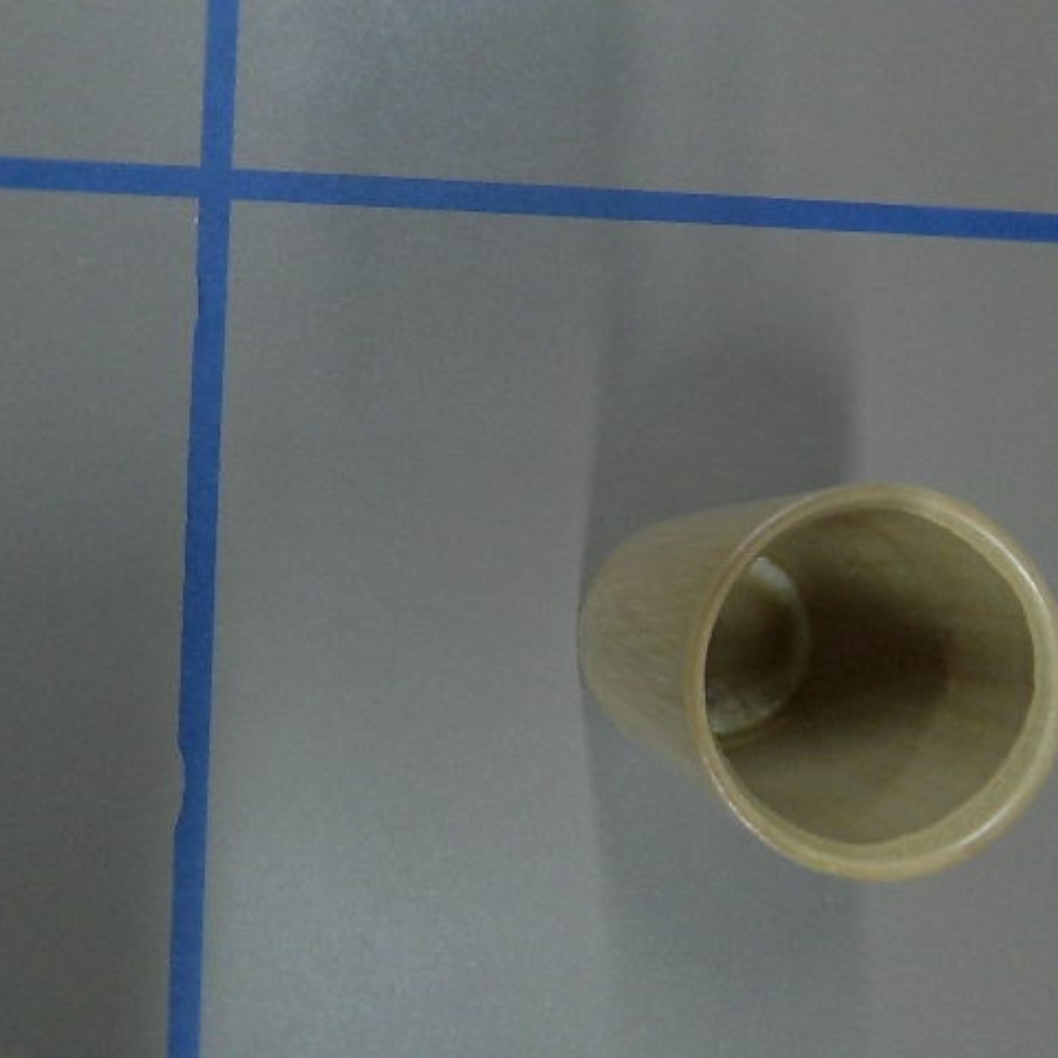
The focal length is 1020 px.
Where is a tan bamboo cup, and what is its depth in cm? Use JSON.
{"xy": [836, 673], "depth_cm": 31.8}
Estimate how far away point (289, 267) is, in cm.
33.3
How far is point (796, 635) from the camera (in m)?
0.34
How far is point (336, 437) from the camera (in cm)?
33.3
